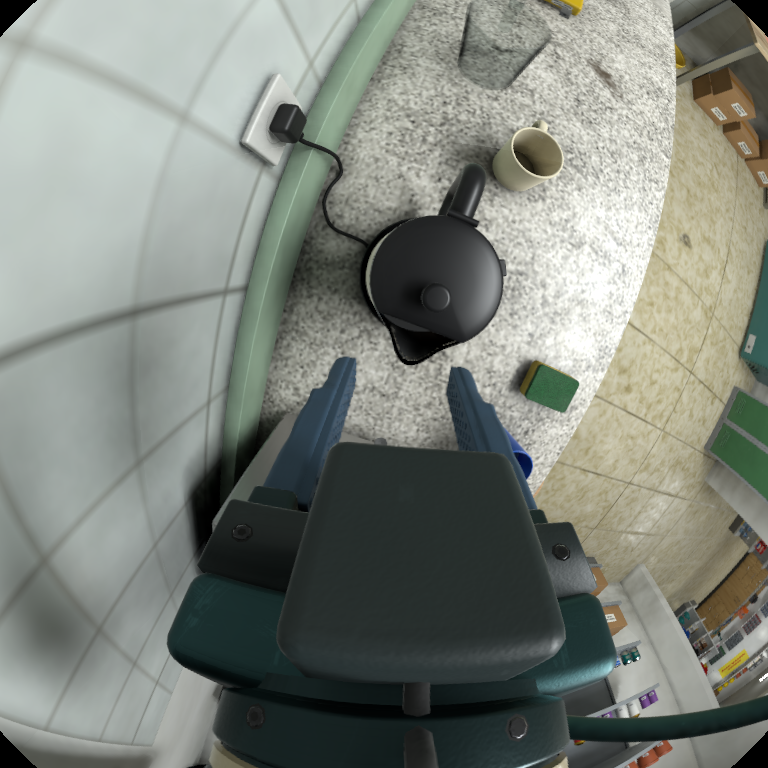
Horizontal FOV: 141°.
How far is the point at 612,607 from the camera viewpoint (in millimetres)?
1428

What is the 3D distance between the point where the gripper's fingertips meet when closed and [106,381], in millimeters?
219

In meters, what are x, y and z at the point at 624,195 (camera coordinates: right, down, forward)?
(0.438, -0.344, 0.374)

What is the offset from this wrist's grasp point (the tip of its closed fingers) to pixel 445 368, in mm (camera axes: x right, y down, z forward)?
(91, -21, 338)

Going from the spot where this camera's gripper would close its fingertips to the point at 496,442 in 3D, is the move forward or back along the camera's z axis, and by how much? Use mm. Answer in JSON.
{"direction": "back", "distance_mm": 64}

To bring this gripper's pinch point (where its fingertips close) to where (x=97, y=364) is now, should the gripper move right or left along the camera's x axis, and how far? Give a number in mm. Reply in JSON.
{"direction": "left", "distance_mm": 214}

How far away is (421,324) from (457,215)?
0.331 ft

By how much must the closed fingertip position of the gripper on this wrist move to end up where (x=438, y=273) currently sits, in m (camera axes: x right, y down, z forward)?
(0.035, -0.087, 0.076)

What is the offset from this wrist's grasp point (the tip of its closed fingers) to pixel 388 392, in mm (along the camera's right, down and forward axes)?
(-2, 19, 357)

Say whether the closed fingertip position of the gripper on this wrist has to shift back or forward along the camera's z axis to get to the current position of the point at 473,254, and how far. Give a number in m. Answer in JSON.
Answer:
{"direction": "forward", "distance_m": 0.071}

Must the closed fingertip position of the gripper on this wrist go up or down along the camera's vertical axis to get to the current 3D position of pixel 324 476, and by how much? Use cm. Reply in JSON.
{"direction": "down", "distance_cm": 1.8}

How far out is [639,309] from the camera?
1.27 meters

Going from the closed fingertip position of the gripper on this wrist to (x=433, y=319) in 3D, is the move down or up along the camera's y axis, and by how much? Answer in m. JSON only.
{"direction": "up", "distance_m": 0.051}

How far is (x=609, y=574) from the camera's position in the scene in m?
2.10

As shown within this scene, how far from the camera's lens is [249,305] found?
0.38 meters

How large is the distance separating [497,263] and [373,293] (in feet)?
0.36

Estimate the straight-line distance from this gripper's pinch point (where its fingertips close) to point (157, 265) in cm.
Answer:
21.1

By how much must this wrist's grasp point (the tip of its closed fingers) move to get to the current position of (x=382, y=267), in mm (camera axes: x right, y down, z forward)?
(-11, -93, 80)

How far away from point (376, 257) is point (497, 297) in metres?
0.11

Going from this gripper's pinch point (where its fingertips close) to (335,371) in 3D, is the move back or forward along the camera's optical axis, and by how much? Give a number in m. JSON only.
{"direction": "back", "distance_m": 0.021}
